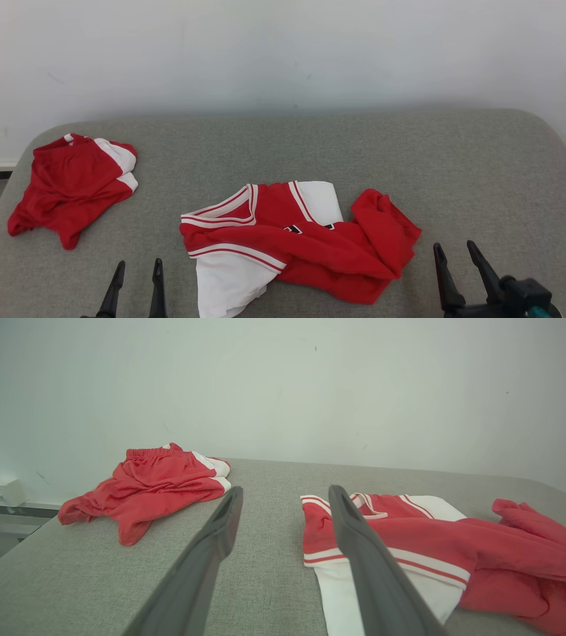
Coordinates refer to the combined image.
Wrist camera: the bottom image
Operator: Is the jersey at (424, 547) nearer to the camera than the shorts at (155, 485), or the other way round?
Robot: Looking at the shorts at (155, 485) and the jersey at (424, 547), what sits nearer the lens is the jersey.
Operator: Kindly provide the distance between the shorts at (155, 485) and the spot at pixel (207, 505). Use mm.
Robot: The direct distance between the shorts at (155, 485) and the spot at pixel (207, 505) works out to 78 millimeters.
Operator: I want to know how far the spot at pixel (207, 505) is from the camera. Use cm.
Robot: From the lens, the spot at pixel (207, 505) is about 30.4 centimeters away.
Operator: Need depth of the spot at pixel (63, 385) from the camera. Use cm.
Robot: Looking through the camera, the spot at pixel (63, 385) is about 53.4 centimeters away.
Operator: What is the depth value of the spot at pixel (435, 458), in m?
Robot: Measured from the camera, the spot at pixel (435, 458) is 0.659 meters away.
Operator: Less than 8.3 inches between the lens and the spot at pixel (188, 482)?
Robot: No.
